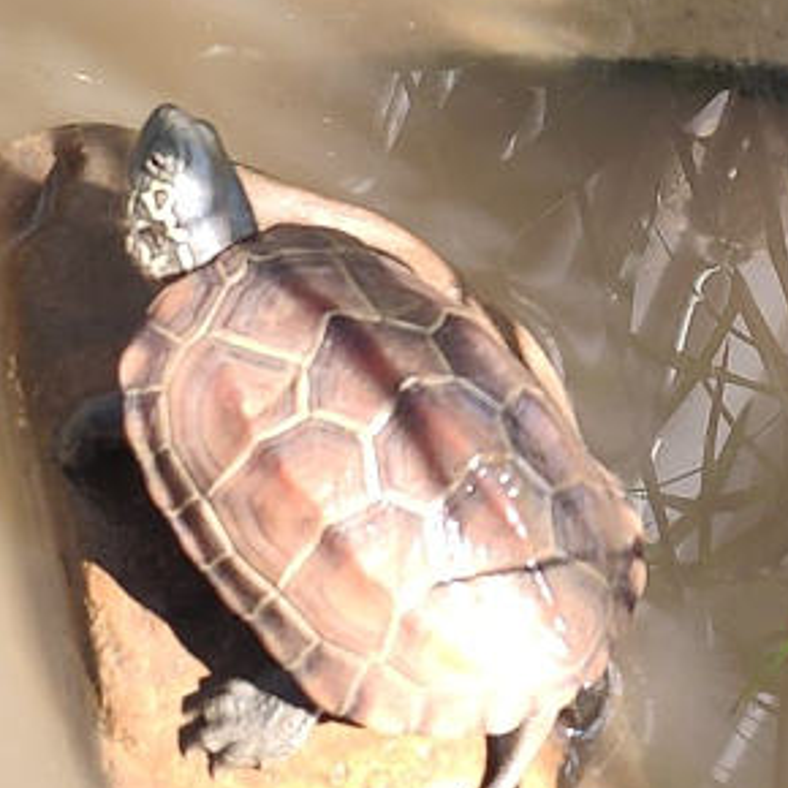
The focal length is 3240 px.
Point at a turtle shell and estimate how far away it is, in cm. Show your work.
Pixel: (384, 490)
Edges: (175, 281), (577, 691)
Size in the image = sqrt((577 - 175)**2 + (691 - 281)**2) = 574 px
Physical size ~ 12.1 cm
Depth = focal length * physical size / size in the image = 3240 * 12.1 / 574 = 68.3 cm
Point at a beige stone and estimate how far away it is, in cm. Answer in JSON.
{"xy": [164, 596], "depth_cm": 69.8}
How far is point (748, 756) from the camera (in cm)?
71.7
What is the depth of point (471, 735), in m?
0.694
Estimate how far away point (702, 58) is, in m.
0.850
